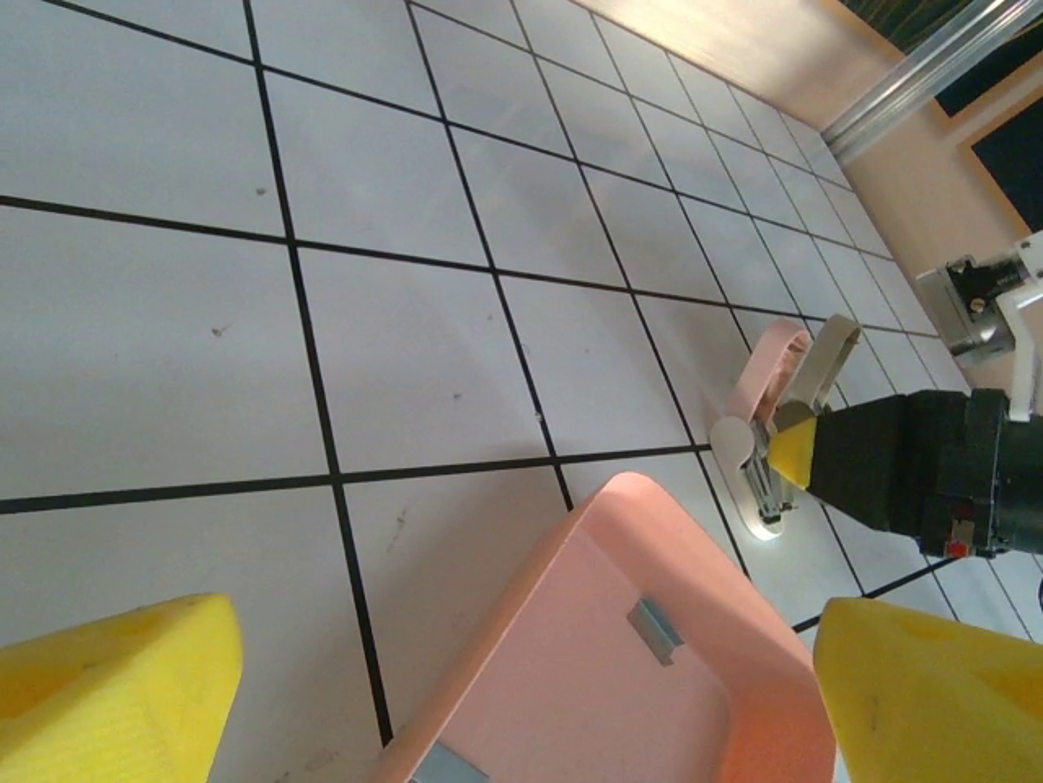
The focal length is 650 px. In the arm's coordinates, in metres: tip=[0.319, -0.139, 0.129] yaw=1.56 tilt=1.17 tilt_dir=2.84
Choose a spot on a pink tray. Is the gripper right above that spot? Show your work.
Pink tray: pixel (556, 694)
Going straight down, the gripper lands at: (278, 732)
Gap right in the picture ≈ 0.094 m
Gap up in the picture ≈ 0.020 m
Picture right, in the arm's axes = (cos(yaw), sin(yaw)) = (cos(1.56), sin(1.56)) = (0.011, 1.000)
Picture up, in the arm's axes = (-sin(yaw), cos(yaw)) = (-1.000, 0.011)
Move = gap right × picture right + gap up × picture up = 0.094 × (0.011, 1.000) + 0.020 × (-1.000, 0.011) = (-0.019, 0.094) m
New position = tip + move = (0.319, -0.139) + (-0.019, 0.094) = (0.300, -0.045) m
Length of the move = √((-0.019)² + 0.094²) = 0.096 m
Lined up (within 0.02 m)? 0.096 ≥ 0.02, so no
